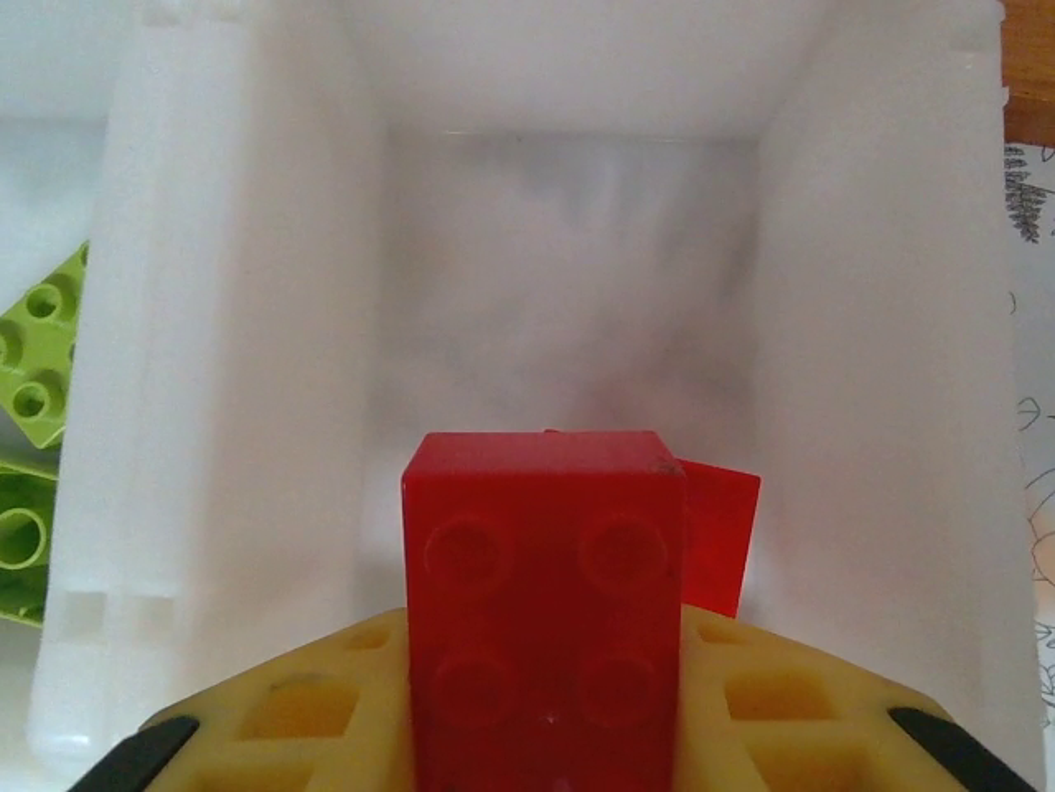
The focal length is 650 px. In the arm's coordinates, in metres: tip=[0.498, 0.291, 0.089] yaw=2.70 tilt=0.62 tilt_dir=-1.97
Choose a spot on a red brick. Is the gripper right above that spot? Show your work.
Red brick: at (544, 594)
Going straight down, the gripper lands at: (540, 641)
Offset right in the image: about 0.001 m
Offset up in the image: about 0.010 m
Image right, in the arm's axes = (cos(yaw), sin(yaw)) = (cos(2.70), sin(2.70)) = (-0.904, 0.427)
Image up, in the arm's axes = (-sin(yaw), cos(yaw)) = (-0.427, -0.904)
Move = offset right * image right + offset up * image up = 0.001 * (-0.904, 0.427) + 0.010 * (-0.427, -0.904) = (-0.005, -0.009) m
Goal = tip + move = (0.498, 0.291) + (-0.005, -0.009) = (0.493, 0.282) m
Distance to move = sqrt((-0.005)^2 + (-0.009)^2) = 0.010 m
Lined up (within 0.02 m)? 0.010 < 0.02, so yes
